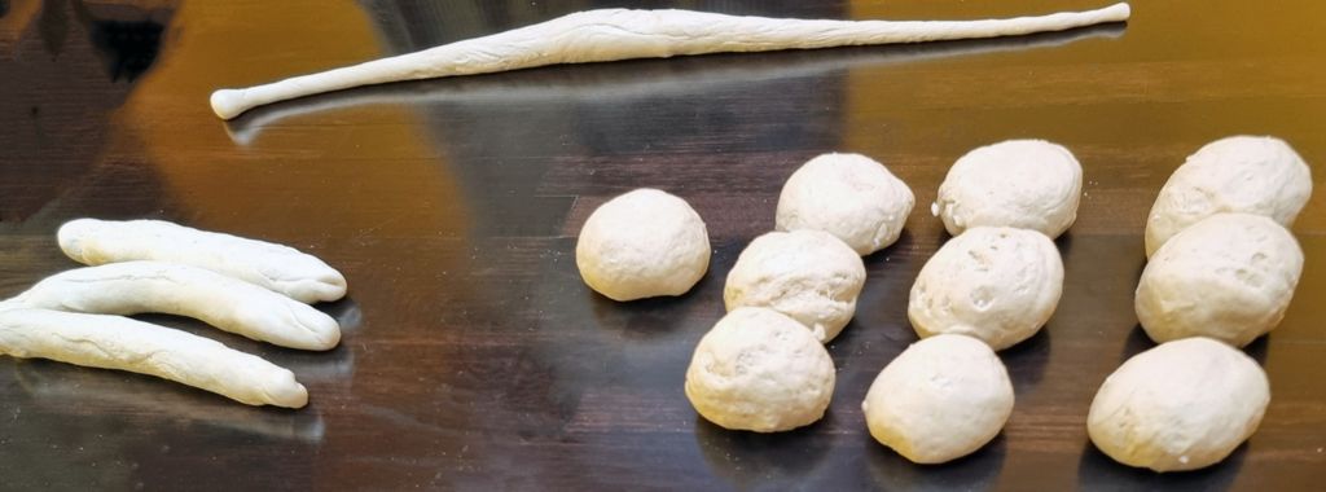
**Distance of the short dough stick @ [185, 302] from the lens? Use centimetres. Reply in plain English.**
83.4 centimeters, roughly.

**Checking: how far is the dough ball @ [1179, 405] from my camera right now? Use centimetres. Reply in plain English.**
The depth is 68.0 centimeters.

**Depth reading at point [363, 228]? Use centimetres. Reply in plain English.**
It's 91.0 centimeters away.

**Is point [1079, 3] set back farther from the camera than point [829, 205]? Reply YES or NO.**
YES

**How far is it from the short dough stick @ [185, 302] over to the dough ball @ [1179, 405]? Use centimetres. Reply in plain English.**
I get 48.2 centimeters.

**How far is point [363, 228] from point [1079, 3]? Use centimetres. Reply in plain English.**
Straight line: 45.7 centimeters.

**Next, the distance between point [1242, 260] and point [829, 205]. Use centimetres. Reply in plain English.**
Just about 19.6 centimeters.

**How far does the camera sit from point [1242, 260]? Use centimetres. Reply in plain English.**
Around 71.8 centimeters.

